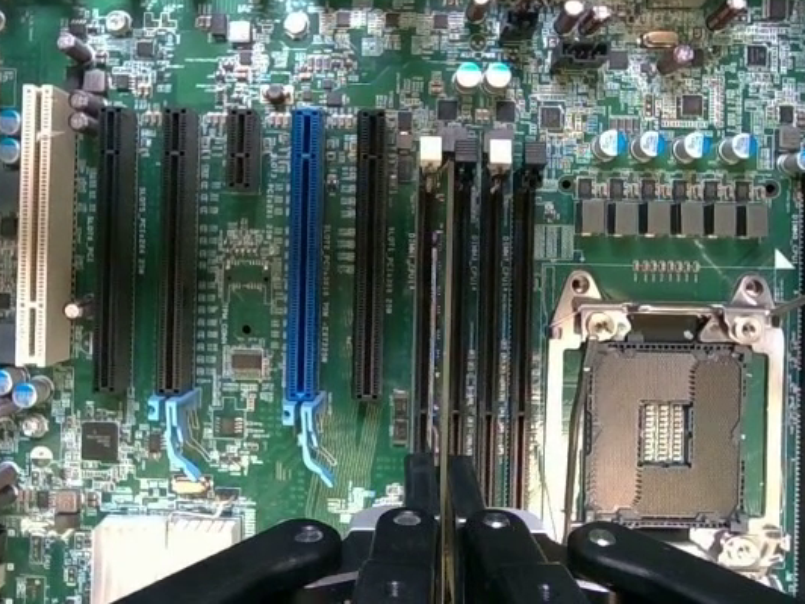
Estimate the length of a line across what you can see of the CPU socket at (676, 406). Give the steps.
Physical size: about 7.8 cm
Edge pixels: (547, 398), (784, 413)
Size in the image = sqrt((784 - 547)^2 + (413 - 398)^2) = 237 px
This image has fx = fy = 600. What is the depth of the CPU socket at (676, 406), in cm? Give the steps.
Distance = focal length * physical size / size in the image = 600 * 7.8 / 237 = 19.7 cm
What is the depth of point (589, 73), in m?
0.194
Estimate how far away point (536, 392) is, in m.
0.192
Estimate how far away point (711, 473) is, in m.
0.191
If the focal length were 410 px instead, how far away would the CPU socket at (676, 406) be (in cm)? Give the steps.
Distance = focal length * physical size / size in the image = 410 * 7.8 / 237 = 13.5 cm
